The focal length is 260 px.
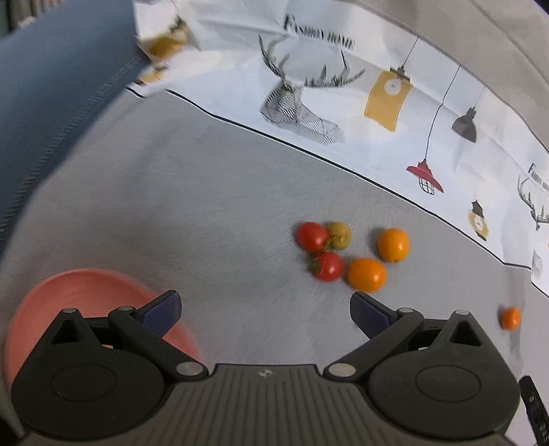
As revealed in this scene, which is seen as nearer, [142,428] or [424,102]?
[142,428]

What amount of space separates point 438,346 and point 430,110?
0.451 metres

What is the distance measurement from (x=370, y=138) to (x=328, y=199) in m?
0.144

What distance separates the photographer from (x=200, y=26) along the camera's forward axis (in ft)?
1.089

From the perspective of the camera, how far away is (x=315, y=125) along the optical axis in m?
0.350

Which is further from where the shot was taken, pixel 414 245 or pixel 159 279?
pixel 414 245

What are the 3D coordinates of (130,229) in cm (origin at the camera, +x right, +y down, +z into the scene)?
(-14.2, 0.6, 22.9)

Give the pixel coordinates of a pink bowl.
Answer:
[65,304]

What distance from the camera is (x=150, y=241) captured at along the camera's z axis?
23.1cm

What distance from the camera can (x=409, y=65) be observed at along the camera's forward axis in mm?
326

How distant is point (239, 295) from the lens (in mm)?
230

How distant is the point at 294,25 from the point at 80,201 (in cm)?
39.4

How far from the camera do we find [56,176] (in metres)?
0.206

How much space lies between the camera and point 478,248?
0.327 metres

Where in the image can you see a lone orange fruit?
(511, 318)

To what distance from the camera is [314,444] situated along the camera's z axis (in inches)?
1.40

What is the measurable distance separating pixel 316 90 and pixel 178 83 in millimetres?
212

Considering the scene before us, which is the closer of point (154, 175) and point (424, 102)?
point (154, 175)

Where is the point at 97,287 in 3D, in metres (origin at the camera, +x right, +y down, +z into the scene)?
(-0.152, 0.054, 0.180)

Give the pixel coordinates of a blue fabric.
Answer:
[46,83]
